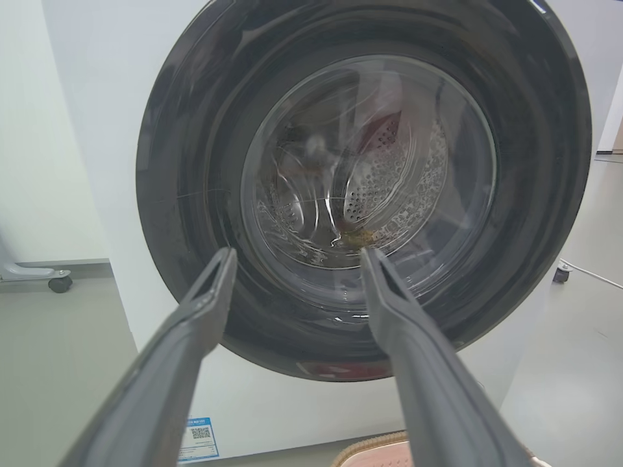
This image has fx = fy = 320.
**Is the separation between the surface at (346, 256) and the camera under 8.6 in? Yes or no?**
no

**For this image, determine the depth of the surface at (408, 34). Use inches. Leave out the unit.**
11.6

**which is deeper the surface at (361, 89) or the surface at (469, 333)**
surface at (469, 333)

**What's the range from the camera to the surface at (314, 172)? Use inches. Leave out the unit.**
15.1

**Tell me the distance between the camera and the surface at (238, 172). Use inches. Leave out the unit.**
13.2

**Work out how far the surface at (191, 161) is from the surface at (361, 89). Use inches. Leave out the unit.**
7.4

